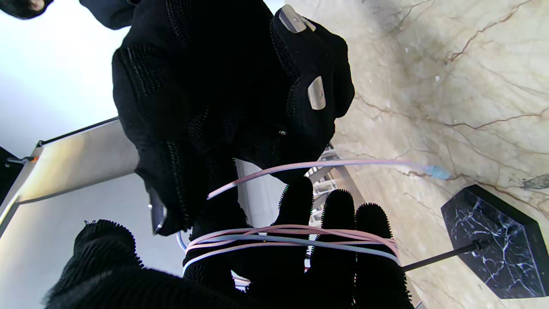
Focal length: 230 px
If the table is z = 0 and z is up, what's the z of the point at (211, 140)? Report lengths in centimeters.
~19.3 centimeters
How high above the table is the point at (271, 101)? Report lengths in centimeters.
~15.5 centimeters
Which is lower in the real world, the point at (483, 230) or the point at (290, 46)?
The point at (483, 230)
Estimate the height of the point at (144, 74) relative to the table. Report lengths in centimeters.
~20.0 centimeters
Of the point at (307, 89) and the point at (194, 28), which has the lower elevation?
The point at (307, 89)
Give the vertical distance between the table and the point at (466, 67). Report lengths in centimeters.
~0.0 centimeters
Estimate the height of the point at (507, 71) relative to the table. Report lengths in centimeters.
~0.0 centimeters
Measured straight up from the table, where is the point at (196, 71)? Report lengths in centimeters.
~18.5 centimeters
